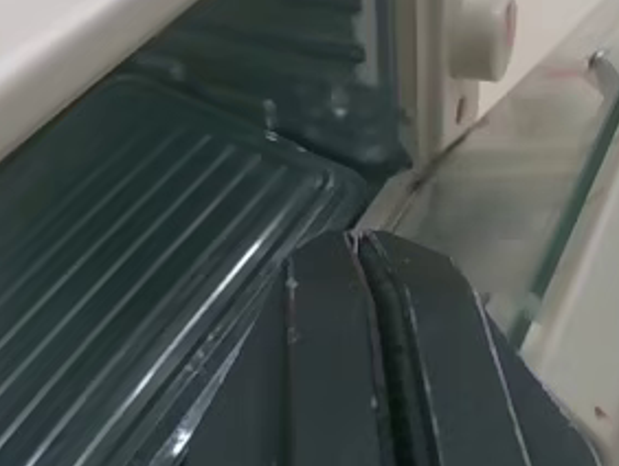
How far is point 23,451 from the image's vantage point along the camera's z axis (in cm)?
25.8

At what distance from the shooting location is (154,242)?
328 millimetres

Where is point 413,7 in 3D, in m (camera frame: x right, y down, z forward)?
(0.035, -0.076, 0.292)

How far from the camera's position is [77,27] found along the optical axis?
149 mm

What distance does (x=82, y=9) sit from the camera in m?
0.152

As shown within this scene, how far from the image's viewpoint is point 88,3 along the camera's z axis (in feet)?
0.504

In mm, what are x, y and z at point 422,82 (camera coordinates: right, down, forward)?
(41, -55, 314)

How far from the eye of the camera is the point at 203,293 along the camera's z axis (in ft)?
1.006

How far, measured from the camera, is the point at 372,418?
0.065 m

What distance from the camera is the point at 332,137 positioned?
0.354 m

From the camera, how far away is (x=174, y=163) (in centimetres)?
36.2
